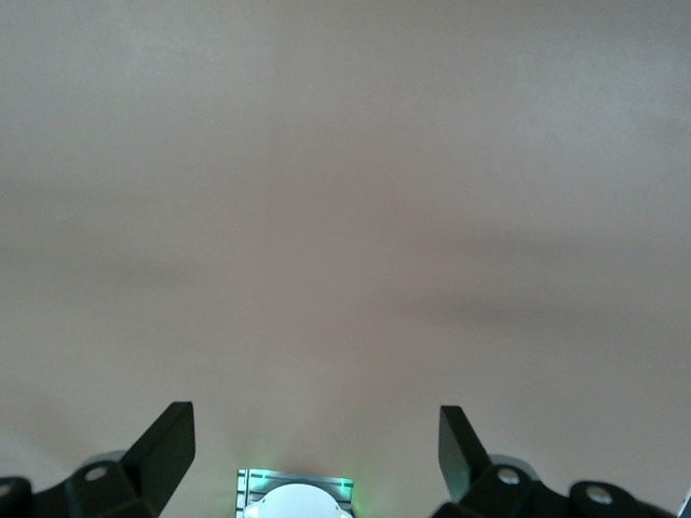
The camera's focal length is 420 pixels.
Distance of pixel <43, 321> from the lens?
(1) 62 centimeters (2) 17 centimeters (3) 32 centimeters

1

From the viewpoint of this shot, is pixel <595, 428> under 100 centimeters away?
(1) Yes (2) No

1

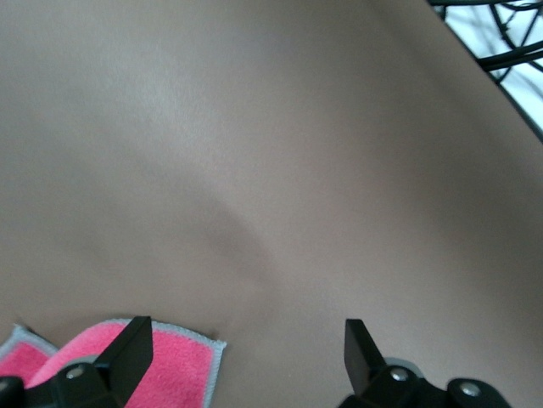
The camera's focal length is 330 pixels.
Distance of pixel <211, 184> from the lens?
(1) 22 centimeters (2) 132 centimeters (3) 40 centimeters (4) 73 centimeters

1

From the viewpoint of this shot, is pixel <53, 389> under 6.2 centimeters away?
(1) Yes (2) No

2

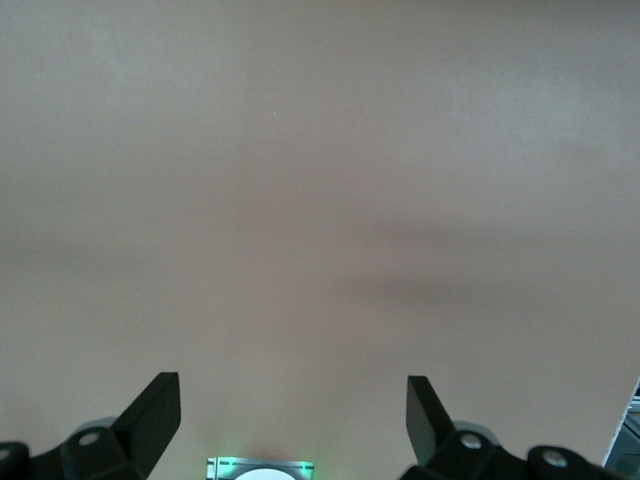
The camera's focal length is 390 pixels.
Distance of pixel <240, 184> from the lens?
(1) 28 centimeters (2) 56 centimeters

2

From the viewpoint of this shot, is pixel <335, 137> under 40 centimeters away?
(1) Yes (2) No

2

